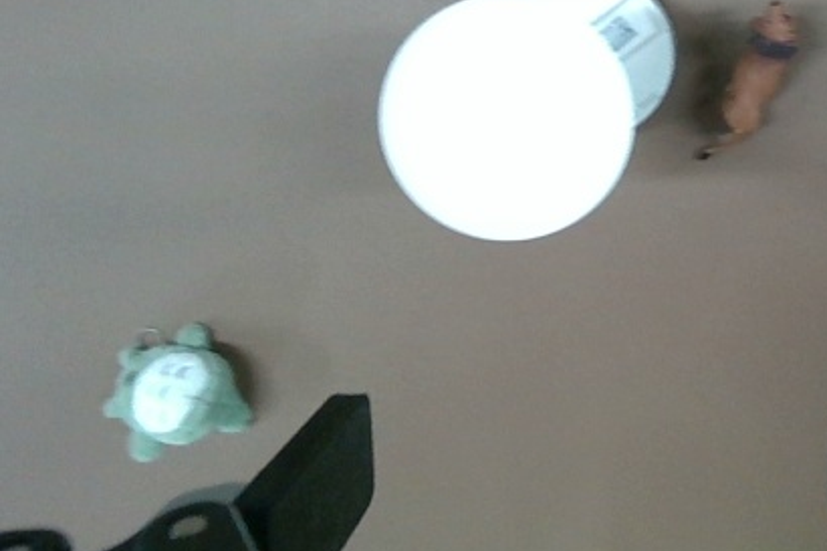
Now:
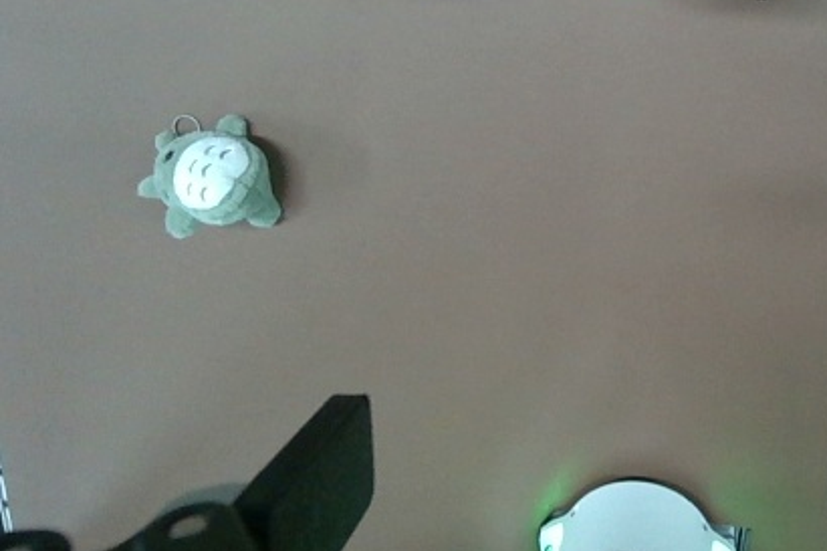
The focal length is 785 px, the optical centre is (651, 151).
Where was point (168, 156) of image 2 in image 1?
[129, 377]
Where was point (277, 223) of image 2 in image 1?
[249, 425]
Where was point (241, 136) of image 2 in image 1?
[201, 346]
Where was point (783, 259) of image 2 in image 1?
[763, 414]
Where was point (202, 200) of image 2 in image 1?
[163, 424]
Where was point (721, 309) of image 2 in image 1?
[706, 471]
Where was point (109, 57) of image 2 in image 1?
[69, 280]
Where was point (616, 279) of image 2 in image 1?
[594, 450]
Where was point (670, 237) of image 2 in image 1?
[643, 403]
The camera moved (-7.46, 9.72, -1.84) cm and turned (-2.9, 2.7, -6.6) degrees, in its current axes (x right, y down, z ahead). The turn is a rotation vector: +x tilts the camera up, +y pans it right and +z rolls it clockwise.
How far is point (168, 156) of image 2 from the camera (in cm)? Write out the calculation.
Same point in image 1: (129, 377)
Lens distortion: small
With the camera's turn undone = (129, 377) rotated by (2.9, -2.7, 6.6) degrees = (59, 277)
Parallax in y = 277 - 156 = 121 px
Pixels from centre = 277 - 151 = 126 px
Depth = (focal length × move down - pixels from centre × move ahead) / parallax = (785 × 9.72 - 126 × (-1.84)) / 121 = (7630.2 - (-231.84)) / 121 = 7862.04 / 121 = 65.0 cm
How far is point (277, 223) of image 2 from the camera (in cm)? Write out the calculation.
Same point in image 1: (249, 425)
Lens distortion: small
With the camera's turn undone = (249, 425) rotated by (2.9, -2.7, 6.6) degrees = (180, 338)
Parallax in y = 338 - 223 = 115 px
Pixels from centre = 338 - 151 = 187 px
Depth = (focal length × move down - pixels from centre × move ahead) / parallax = (785 × 9.72 - 187 × (-1.84)) / 115 = (7630.2 - (-344.08)) / 115 = 7974.28 / 115 = 69.3 cm
